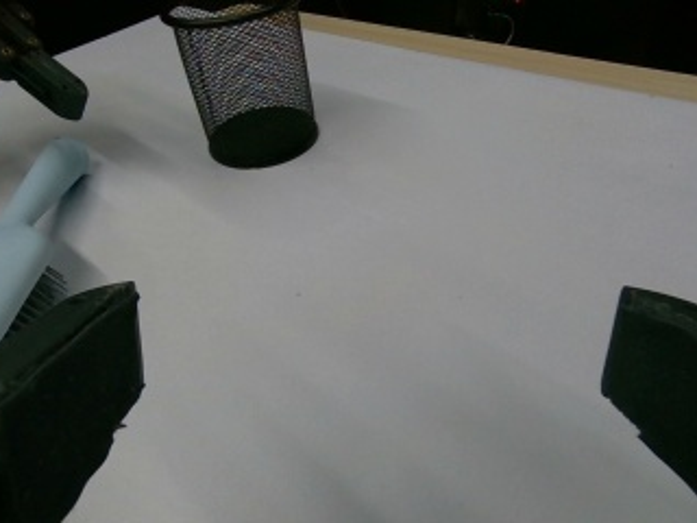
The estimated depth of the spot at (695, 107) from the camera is 32.7 centimetres.
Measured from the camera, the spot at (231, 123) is 30.6 centimetres away.
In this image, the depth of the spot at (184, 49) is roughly 28.1 centimetres.
